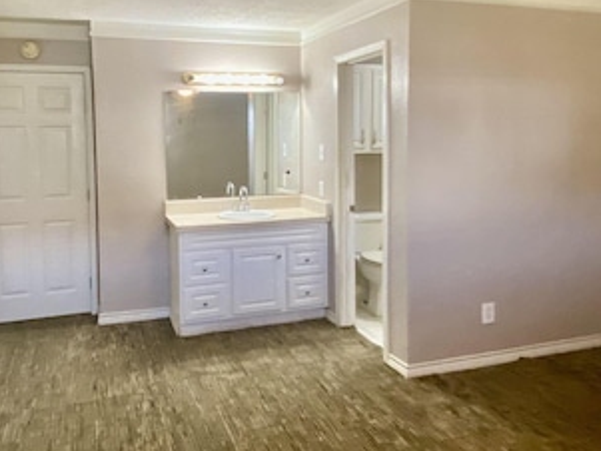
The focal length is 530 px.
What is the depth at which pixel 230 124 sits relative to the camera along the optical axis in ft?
14.5

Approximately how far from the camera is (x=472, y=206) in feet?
11.3

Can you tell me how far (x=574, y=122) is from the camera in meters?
3.64

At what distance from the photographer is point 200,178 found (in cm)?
441

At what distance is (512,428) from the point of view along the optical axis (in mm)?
2908

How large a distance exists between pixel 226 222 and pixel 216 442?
5.49ft

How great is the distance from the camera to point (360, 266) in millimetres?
4672

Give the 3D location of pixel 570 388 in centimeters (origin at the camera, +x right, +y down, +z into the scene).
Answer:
(153, 91, 335)

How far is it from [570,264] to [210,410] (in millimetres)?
2546

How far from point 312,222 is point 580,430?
2091 millimetres

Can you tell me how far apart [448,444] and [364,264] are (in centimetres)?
198

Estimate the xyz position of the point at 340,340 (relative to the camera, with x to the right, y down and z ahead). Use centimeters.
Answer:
(26, 81, 402)

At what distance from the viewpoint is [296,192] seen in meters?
4.73

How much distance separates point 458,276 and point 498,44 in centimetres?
146

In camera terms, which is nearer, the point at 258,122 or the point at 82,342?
the point at 82,342

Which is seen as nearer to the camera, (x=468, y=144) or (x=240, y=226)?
(x=468, y=144)

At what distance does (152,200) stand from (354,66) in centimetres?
194

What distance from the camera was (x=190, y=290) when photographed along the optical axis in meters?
3.93

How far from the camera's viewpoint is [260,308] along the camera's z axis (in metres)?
4.16

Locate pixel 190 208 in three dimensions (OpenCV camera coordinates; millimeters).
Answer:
(-952, -165, 4399)

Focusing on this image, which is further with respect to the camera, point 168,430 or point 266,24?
point 266,24

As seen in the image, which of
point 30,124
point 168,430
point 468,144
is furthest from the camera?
point 30,124

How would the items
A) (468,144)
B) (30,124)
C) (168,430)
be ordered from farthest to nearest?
(30,124) → (468,144) → (168,430)
